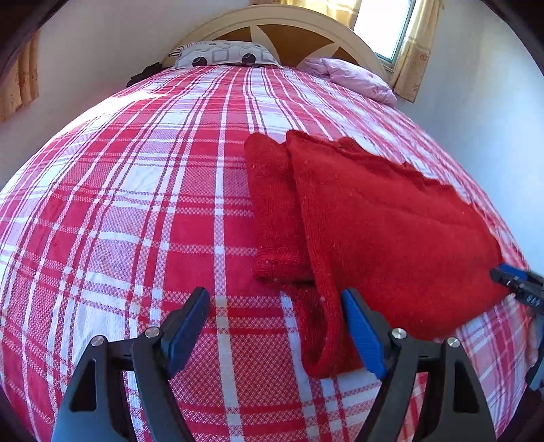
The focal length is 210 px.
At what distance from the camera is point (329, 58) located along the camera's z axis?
0.977 metres

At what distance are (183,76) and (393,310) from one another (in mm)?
866

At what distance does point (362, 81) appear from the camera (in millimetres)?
926

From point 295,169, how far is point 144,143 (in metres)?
0.205

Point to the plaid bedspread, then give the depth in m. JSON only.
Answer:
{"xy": [136, 204], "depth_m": 0.156}

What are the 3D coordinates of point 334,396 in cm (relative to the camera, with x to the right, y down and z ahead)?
(3.6, 9.6, 9.2)

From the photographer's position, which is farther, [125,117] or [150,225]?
[125,117]

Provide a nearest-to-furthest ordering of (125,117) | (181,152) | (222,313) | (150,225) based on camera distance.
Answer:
1. (222,313)
2. (150,225)
3. (181,152)
4. (125,117)

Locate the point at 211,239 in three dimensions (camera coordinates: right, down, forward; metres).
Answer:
(-0.046, 0.004, 0.150)

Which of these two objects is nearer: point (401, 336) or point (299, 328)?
point (401, 336)

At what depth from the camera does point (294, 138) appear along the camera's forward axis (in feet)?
0.726

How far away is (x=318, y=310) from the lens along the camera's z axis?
0.398 feet

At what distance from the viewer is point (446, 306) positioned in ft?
0.411

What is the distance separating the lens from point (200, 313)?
95mm

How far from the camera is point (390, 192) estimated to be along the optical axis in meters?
0.208

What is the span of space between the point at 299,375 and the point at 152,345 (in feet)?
0.266

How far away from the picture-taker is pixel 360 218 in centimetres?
15.2

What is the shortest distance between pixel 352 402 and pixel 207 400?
0.084 meters
